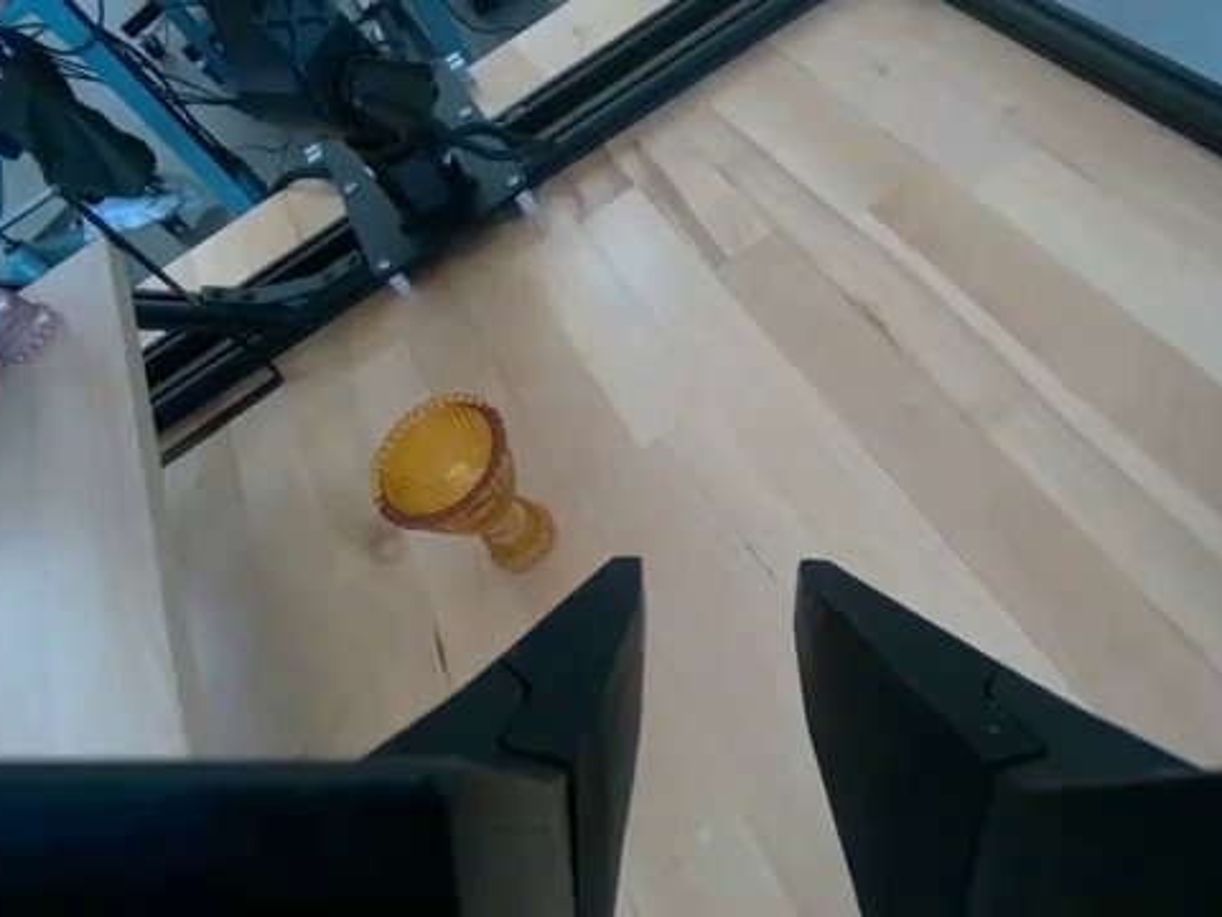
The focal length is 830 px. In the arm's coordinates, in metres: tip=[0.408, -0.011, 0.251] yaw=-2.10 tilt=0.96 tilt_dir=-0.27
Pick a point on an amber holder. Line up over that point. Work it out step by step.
Amber holder: pixel (451, 480)
Spot straight below the gripper: (911, 841)
Error right in the picture ≈ -0.172 m
Error up in the picture ≈ 0.147 m
Picture right, in the arm's axes = (cos(yaw), sin(yaw)) = (cos(-2.10), sin(-2.10)) = (-0.505, -0.863)
Picture up, in the arm's axes = (-sin(yaw), cos(yaw)) = (0.863, -0.505)
Move = error right × picture right + error up × picture up = -0.172 × (-0.505, -0.863) + 0.147 × (0.863, -0.505) = (0.214, 0.074) m
Target = tip + move = (0.408, -0.011) + (0.214, 0.074) = (0.622, 0.063) m
Length of the move = √(0.214² + 0.074²) = 0.226 m
Lined up before the move (within 0.02 m)? 0.226 ≥ 0.02, so no
